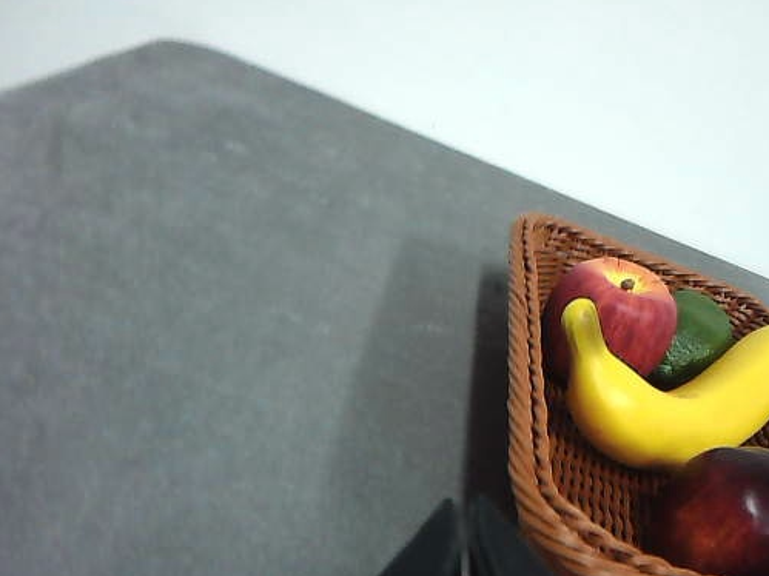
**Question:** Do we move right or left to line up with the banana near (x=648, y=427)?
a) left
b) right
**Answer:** b)

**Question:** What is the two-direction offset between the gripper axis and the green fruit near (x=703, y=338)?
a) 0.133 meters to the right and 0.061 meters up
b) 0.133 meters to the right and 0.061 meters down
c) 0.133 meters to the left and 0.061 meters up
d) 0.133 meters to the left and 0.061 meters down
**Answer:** b)

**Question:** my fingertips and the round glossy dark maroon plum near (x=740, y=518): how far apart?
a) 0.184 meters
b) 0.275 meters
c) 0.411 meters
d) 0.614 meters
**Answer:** a)

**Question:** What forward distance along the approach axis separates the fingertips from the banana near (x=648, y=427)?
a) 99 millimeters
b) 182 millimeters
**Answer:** b)

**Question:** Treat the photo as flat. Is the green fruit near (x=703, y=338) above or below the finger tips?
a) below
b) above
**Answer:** b)

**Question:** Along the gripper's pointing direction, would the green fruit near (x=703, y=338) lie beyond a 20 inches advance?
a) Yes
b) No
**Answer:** b)

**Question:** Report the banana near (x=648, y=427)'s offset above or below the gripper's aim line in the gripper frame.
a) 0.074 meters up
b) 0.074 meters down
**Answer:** b)

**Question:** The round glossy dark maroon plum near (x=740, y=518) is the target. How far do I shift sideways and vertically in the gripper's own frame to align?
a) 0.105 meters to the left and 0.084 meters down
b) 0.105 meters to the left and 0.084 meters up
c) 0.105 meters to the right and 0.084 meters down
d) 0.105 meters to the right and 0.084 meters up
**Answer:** c)

